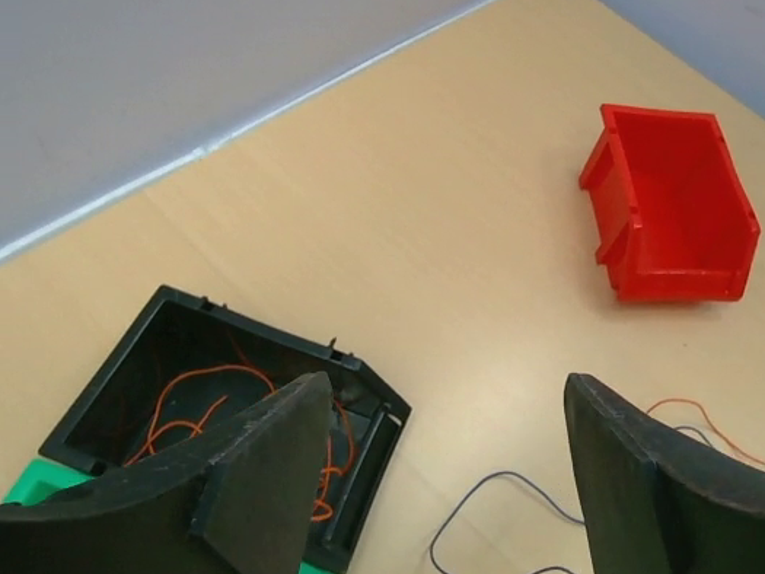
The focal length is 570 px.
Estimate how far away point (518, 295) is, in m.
0.50
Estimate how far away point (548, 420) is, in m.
0.45
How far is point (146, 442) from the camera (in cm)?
38.6
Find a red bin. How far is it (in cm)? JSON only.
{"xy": [673, 211], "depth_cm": 58.1}
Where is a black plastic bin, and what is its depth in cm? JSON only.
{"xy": [181, 334], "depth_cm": 39.2}
